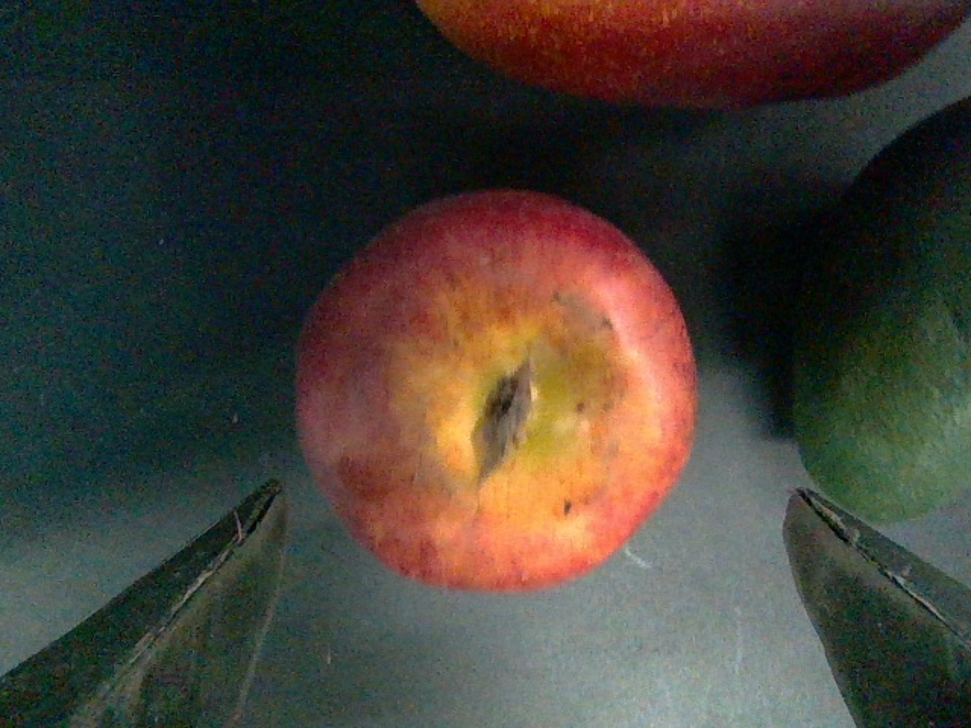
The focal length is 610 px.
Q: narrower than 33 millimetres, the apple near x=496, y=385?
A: no
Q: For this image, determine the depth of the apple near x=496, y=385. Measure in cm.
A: 8.2 centimetres
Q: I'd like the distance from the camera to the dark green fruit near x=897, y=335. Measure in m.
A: 0.103 metres
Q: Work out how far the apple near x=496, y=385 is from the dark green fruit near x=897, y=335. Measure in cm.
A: 7.3 centimetres
